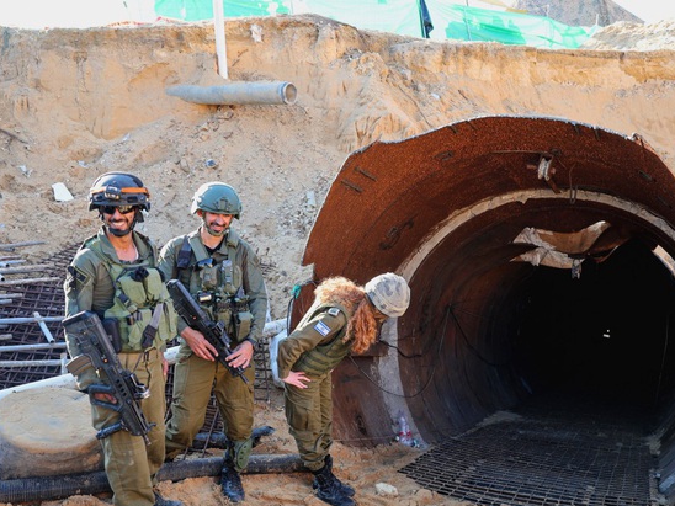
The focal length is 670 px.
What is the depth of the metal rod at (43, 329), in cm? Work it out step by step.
Edges: (35, 311), (51, 342)
Physical span: about 33.6 cm
Span in pixels = sqrt((51 - 35)^2 + (342 - 311)^2) = 35 px
Distance from the camera = focal length * physical span / span in pixels = 670 * 33.6 / 35 = 643.2 cm
